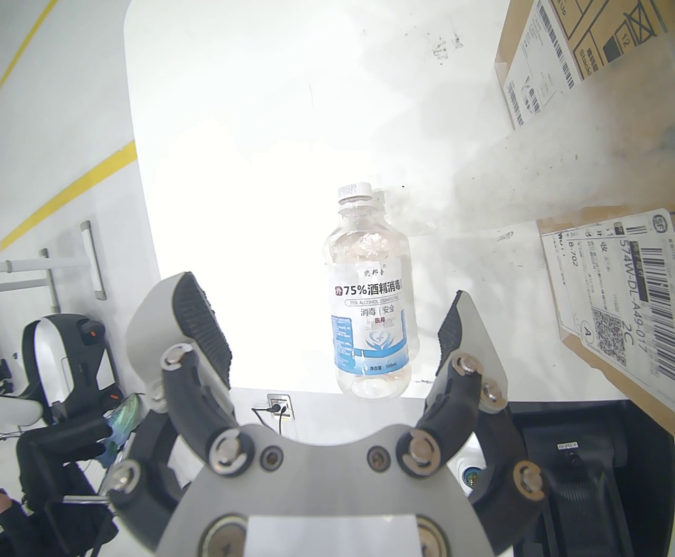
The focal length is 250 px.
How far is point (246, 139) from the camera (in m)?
0.279
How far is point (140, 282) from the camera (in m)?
1.279
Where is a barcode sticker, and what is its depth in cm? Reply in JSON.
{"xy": [542, 70], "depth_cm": 13.1}
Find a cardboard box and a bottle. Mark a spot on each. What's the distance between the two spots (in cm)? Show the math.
Cardboard box: at (554, 43), depth ≈ 10.9 cm
Bottle: at (376, 343), depth ≈ 19.4 cm
Offset in the image plane ≈ 18.3 cm
Depth offset = 19.4 - 10.9 = 8.5 cm
Straight-line distance = √(offset in the image plane² + depth offset²) = √(18.3² + 8.5²) = 20.2 cm
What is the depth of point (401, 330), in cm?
20.0
